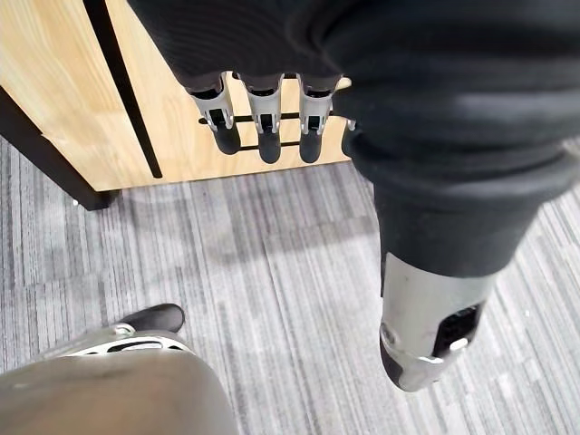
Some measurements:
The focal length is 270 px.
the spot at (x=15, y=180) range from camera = 575 millimeters
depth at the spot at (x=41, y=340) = 505 millimeters
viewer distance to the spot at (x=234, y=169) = 621 millimeters
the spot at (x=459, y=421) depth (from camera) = 647 millimeters
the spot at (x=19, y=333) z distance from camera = 497 millimeters
